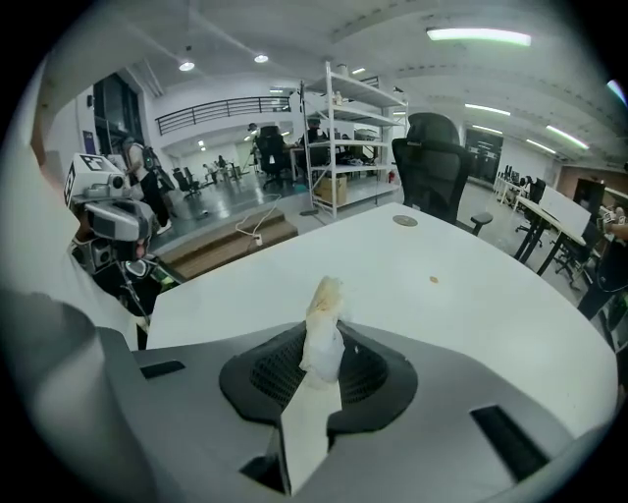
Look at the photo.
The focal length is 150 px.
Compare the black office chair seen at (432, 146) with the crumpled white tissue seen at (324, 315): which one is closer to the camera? the crumpled white tissue
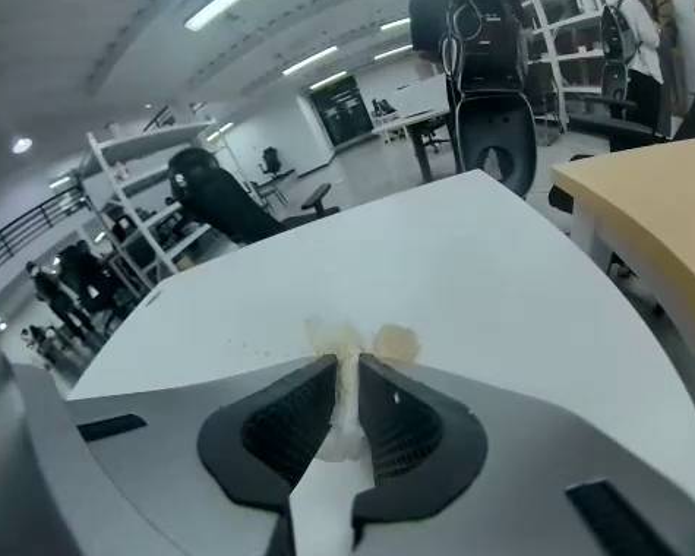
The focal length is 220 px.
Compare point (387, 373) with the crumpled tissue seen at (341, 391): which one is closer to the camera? point (387, 373)
